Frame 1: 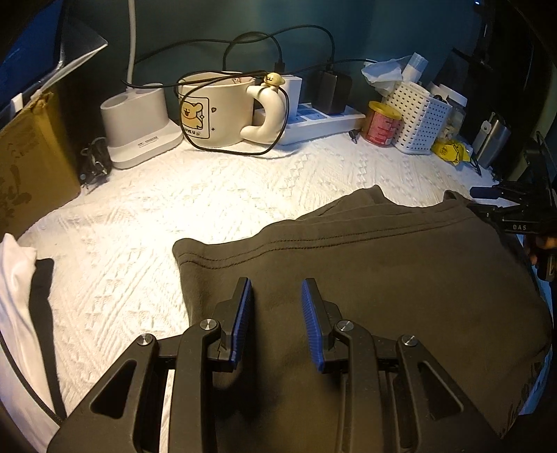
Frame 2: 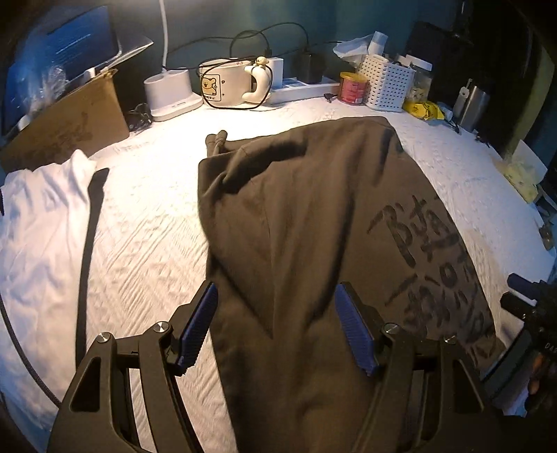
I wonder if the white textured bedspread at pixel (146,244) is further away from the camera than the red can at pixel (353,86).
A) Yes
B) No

B)

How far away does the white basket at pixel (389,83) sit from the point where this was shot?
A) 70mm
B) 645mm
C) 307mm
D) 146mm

C)

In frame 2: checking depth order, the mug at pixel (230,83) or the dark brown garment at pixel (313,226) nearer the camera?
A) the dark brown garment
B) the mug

A)

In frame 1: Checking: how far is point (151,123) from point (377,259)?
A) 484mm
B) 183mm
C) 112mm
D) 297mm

D)

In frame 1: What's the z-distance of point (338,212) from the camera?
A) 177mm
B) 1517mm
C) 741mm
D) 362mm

A)

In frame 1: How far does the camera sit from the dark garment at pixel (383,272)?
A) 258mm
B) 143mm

B)

